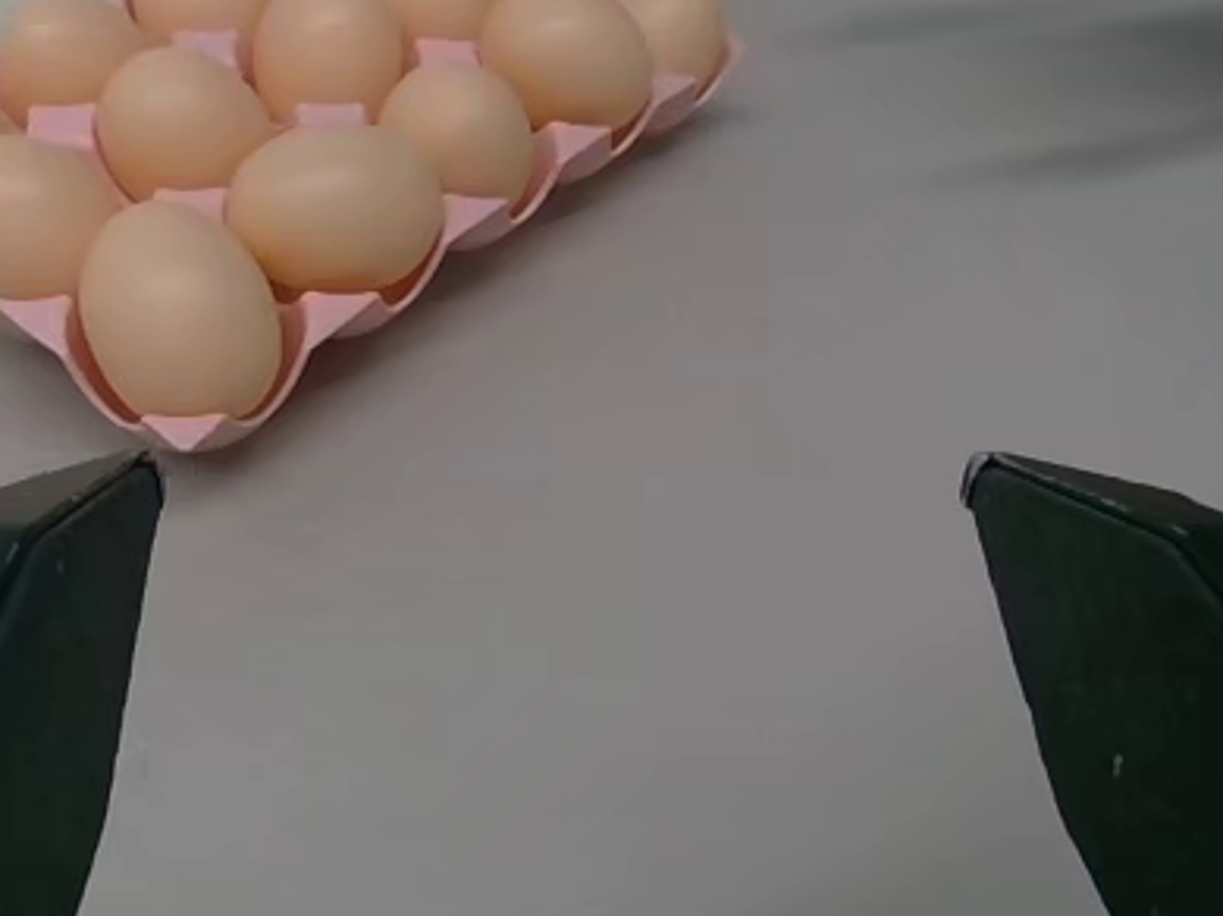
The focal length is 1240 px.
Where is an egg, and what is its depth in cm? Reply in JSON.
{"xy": [333, 205], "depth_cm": 26.9}
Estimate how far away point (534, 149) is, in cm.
31.6
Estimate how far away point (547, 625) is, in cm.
25.4
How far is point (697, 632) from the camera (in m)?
0.26
